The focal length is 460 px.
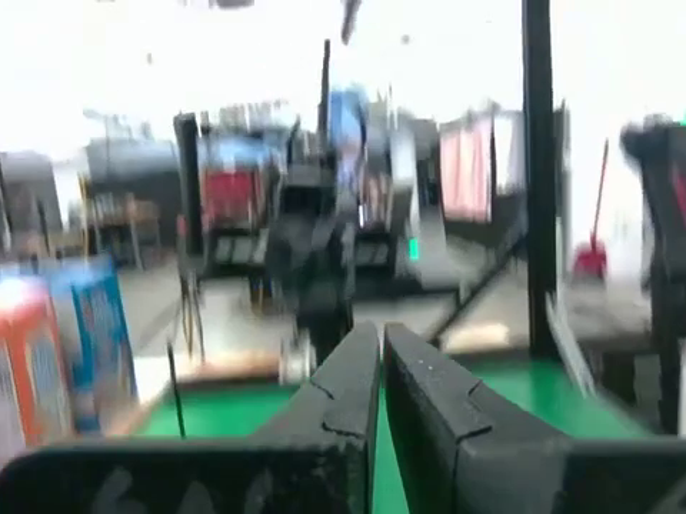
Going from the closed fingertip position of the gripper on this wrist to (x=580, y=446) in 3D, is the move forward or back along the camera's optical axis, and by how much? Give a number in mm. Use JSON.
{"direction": "back", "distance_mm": 74}

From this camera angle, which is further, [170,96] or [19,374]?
[170,96]

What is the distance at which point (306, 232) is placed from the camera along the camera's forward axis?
0.454m

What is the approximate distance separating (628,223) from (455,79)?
1.969 m

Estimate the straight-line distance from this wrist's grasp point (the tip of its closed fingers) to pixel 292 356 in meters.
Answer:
0.750

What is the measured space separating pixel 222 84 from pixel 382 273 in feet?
13.429

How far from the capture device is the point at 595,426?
1.858ft

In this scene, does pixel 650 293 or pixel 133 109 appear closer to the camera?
pixel 650 293

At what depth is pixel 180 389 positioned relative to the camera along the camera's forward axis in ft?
2.491

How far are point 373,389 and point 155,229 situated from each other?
4971mm

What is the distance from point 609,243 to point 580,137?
96.7cm

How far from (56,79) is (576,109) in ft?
14.854

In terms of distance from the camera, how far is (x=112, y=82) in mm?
4048

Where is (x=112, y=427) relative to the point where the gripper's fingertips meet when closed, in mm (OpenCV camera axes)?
(-189, 113, 246)

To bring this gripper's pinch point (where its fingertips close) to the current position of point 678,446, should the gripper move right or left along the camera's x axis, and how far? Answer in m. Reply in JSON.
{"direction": "right", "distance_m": 0.017}

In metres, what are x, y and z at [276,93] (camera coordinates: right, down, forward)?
(-0.597, -1.462, 4.137)

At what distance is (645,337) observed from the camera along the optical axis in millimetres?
794

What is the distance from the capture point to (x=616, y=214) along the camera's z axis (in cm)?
405.9

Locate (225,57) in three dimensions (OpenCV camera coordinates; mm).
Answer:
(-1039, -1752, 4056)

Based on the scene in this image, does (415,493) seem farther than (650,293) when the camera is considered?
No

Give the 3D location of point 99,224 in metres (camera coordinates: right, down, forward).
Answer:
(-2.437, -0.321, 4.579)

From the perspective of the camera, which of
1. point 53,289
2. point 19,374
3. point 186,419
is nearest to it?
point 19,374

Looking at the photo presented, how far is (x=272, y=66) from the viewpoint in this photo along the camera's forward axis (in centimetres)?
408.9

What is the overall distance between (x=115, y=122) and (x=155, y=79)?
549 millimetres

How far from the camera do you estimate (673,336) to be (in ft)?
2.604

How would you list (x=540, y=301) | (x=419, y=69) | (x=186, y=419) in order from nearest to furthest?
(x=186, y=419) → (x=540, y=301) → (x=419, y=69)

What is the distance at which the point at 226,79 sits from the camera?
4.096 m
